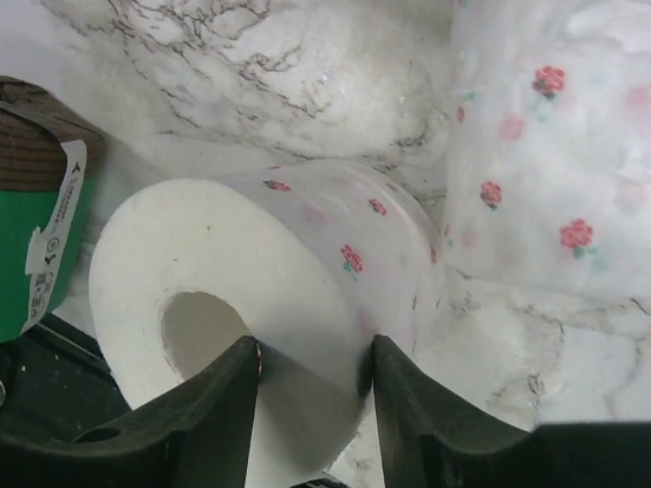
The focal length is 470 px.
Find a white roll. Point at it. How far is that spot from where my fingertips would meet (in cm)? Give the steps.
Where the fingertips would meet: pixel (316, 347), depth ≈ 14.9 cm
White roll: pixel (310, 259), depth ≈ 12.9 cm
Ahead = object depth − fingertip depth = 12.9 − 14.9 = -2.0 cm
Right of the fingertips ≈ -0.1 cm
Down from the fingertips ≈ -2.7 cm
Distance = √(ahead² + right² + down²) = √((-2.0)² + (-0.1)² + (-2.7)²) = 3.4 cm
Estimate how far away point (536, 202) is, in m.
0.149
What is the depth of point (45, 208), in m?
0.218
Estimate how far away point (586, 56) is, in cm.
13.2
